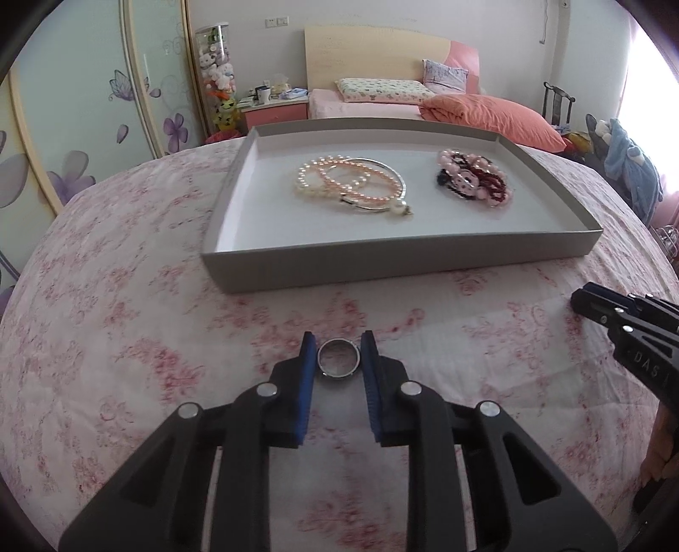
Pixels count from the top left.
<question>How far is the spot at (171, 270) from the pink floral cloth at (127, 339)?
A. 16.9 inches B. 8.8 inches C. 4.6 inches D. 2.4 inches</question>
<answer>D.</answer>
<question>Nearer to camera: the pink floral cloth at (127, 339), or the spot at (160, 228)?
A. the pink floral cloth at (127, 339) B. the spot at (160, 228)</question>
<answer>A.</answer>
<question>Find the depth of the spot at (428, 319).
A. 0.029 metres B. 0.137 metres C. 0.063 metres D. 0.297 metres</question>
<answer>B.</answer>
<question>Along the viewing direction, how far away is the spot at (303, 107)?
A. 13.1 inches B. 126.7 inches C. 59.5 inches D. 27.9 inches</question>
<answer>C.</answer>
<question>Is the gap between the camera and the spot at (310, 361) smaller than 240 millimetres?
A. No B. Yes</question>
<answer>B.</answer>
